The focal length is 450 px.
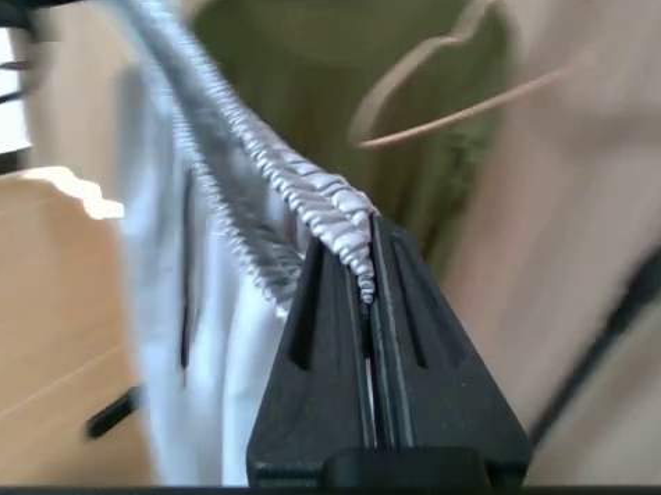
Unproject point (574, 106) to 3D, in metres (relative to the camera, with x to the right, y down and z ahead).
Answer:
(0.311, -0.180, 0.571)

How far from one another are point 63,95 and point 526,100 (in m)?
1.047

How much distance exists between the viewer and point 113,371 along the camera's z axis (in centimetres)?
104.4

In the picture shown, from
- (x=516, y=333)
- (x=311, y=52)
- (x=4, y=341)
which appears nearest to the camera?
(x=311, y=52)

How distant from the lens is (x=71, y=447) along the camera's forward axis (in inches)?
35.91

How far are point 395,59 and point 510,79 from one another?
0.155 m

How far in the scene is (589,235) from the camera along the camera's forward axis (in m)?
0.634

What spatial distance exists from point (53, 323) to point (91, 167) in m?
0.414

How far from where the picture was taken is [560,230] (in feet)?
2.138

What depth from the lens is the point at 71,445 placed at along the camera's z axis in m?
0.914

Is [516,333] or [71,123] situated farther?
[71,123]

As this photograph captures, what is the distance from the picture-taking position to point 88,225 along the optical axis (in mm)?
1416

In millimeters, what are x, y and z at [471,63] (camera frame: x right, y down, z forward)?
(191, -251, 609)

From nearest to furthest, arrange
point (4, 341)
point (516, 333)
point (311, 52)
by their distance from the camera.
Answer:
point (311, 52) → point (516, 333) → point (4, 341)

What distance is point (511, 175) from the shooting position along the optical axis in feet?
2.133

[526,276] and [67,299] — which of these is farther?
[67,299]

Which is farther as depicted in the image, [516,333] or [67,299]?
[67,299]

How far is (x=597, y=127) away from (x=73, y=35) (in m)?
1.018

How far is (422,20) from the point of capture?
1.973 ft

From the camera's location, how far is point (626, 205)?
0.593 metres

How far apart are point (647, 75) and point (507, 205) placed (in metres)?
0.231

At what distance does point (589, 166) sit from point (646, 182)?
0.070m

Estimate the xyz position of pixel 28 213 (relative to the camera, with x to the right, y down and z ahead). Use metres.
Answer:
(-0.991, -0.112, 1.445)
